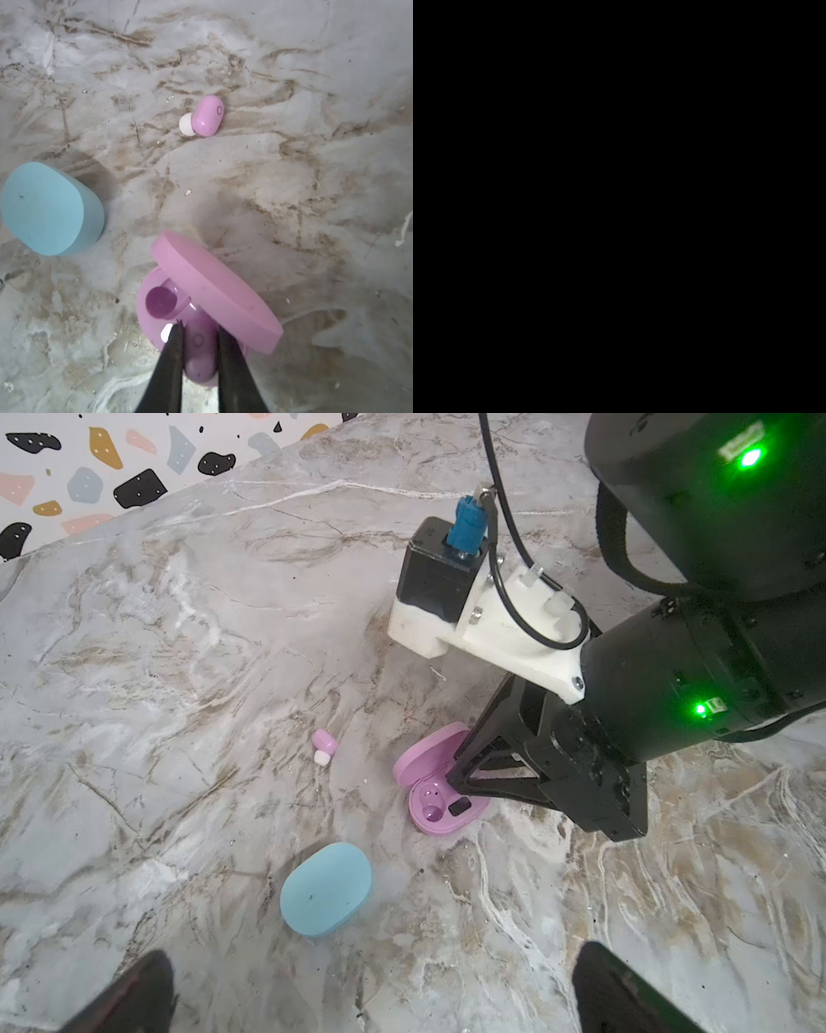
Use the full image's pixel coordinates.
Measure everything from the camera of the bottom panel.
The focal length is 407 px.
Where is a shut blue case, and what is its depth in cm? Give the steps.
Position in the image: (326, 891)
Edge pixels: (303, 862), (348, 917)
Span in the image = √((348 - 303)² + (917 - 862)²) = 71 px
True span ≈ 4.2 cm
Depth = focal length · true span / span in the image = 407 · 4.2 / 71 = 24.1 cm
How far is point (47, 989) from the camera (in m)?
0.251
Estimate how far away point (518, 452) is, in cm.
49.6
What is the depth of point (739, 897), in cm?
25.5
